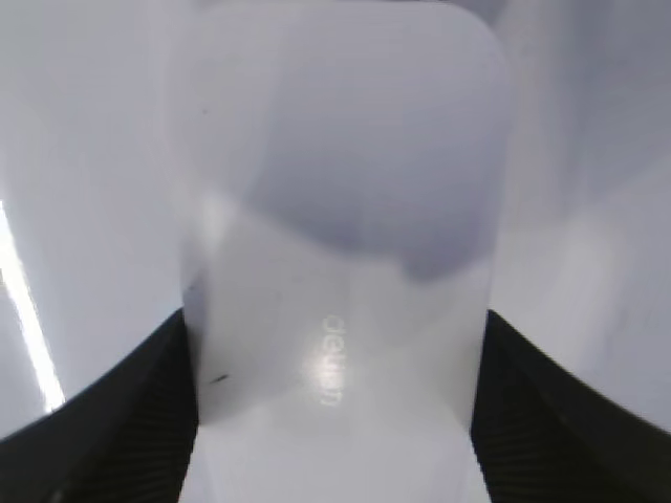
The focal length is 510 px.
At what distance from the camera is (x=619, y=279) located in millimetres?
202

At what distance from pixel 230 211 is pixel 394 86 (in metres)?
0.036

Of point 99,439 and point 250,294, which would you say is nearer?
point 99,439

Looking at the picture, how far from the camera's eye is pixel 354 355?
0.103 m

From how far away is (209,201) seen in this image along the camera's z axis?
9.2cm

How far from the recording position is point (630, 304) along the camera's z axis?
0.207 meters

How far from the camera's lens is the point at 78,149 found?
16.7 cm

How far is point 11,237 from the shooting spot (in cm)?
17.8

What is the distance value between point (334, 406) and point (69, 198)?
0.396 feet

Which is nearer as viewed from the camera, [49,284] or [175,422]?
[175,422]

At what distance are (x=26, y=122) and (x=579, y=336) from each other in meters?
0.217

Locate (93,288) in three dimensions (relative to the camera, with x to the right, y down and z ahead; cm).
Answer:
(-8.8, 2.0, 18.8)

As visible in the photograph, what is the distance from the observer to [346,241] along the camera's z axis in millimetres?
94

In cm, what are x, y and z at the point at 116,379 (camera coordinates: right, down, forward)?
(-3.7, 2.5, 8.6)

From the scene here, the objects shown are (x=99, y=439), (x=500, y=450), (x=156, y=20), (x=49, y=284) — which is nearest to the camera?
(x=99, y=439)

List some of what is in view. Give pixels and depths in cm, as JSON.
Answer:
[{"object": "eraser", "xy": [345, 157], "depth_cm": 8.9}]

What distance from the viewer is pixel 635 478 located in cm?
6.3

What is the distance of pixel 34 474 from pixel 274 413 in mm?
52
